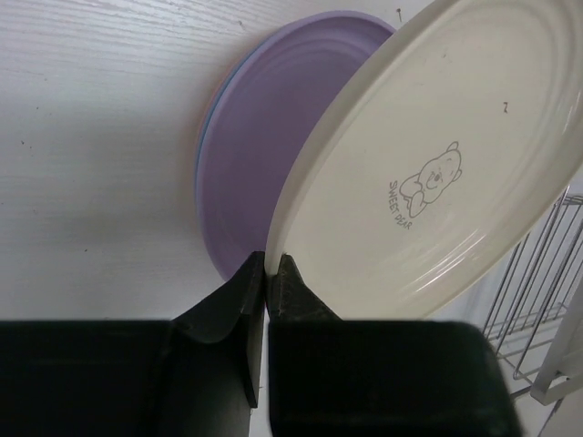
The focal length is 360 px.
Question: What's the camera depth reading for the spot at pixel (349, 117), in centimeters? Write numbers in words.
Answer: ten centimetres

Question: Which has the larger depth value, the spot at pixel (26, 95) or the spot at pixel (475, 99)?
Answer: the spot at pixel (26, 95)

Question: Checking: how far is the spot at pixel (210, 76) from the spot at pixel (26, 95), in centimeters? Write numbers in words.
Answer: ten centimetres

